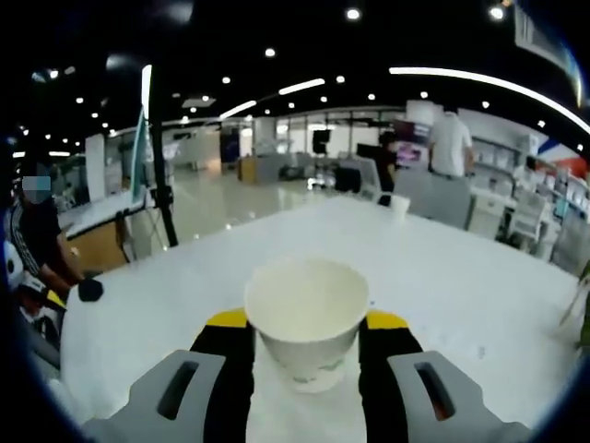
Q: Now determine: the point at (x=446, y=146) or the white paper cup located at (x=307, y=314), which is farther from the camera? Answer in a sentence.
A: Of the point at (x=446, y=146) and the white paper cup located at (x=307, y=314), the camera is farther from the point at (x=446, y=146).
